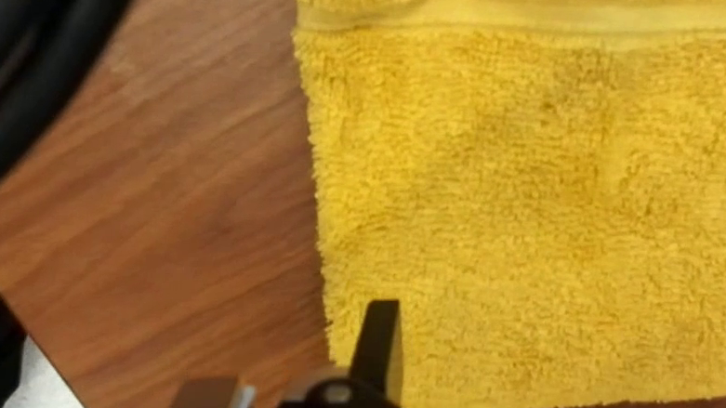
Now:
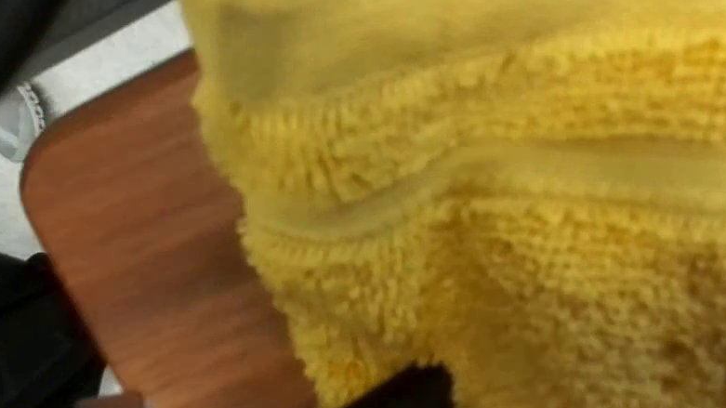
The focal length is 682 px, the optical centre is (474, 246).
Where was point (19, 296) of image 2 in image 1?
out of view
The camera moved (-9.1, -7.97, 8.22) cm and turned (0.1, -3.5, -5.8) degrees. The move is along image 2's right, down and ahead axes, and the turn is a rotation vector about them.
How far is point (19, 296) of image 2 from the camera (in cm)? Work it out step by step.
In image 1: out of view, so can't triangulate
Depth by eye: about 81.8 cm
